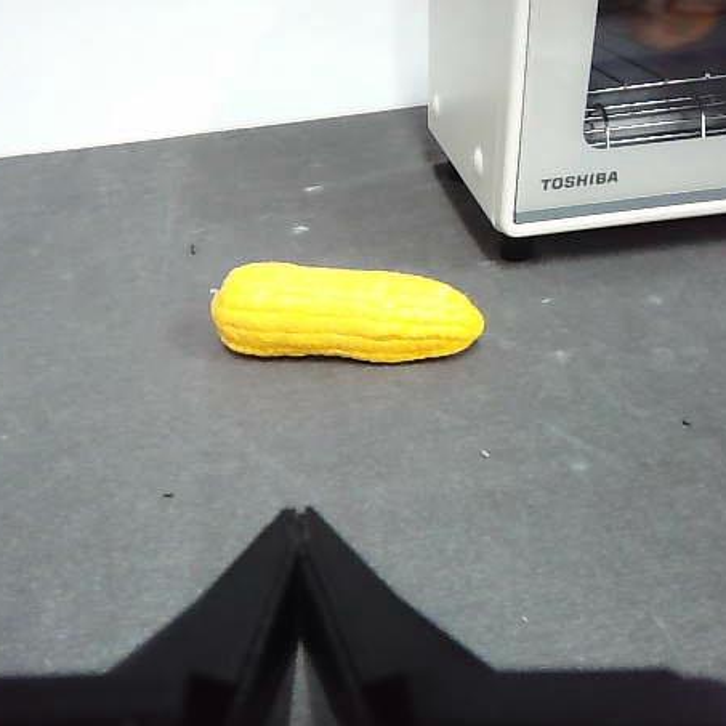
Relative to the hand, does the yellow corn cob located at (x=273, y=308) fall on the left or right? It's left for the yellow corn cob.
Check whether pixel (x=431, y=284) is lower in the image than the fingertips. No.
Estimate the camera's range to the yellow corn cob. It's roughly 0.357 m from the lens.
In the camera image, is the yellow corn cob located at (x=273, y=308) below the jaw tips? No.
